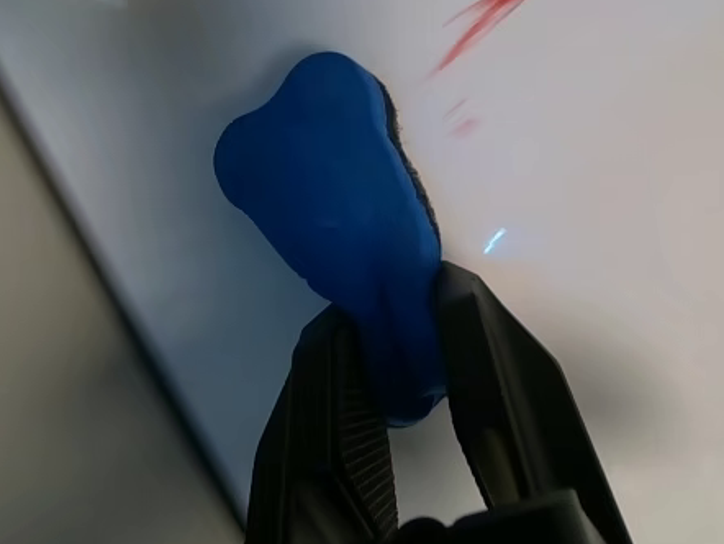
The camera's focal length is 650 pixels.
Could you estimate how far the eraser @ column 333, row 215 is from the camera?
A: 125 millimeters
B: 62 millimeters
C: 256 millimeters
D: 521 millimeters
A
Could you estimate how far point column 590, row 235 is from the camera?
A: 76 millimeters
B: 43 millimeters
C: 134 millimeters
C
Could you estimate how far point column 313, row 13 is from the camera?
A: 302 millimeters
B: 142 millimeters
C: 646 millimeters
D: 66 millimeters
B
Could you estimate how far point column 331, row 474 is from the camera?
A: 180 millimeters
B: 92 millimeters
B
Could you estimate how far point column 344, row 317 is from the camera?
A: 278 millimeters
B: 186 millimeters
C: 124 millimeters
C
